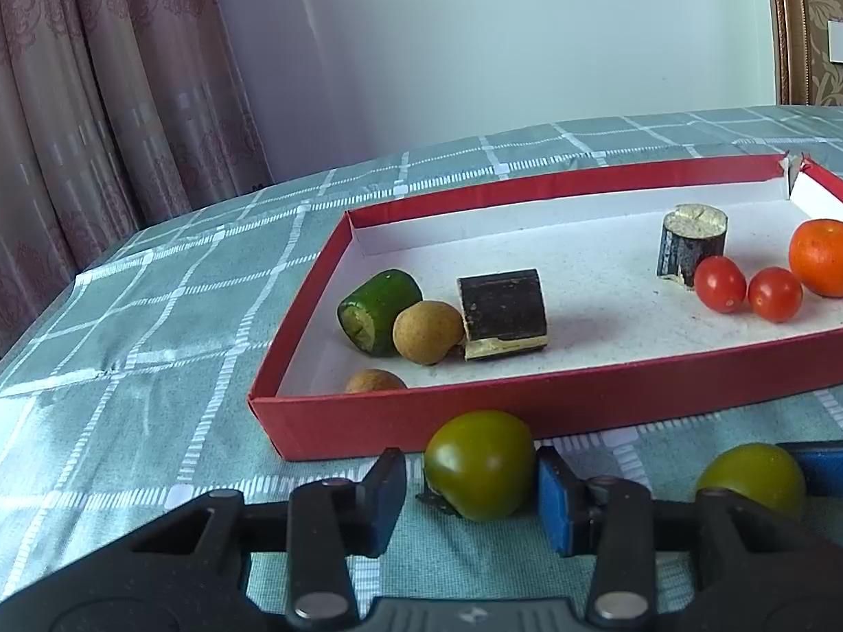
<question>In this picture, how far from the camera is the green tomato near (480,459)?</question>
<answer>14.0 centimeters, roughly.</answer>
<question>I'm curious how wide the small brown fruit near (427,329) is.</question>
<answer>Looks like 3.0 centimeters.</answer>
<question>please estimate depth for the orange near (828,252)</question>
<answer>Close to 20.5 centimeters.</answer>
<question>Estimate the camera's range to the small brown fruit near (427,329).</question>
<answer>Its depth is about 21.2 centimeters.</answer>
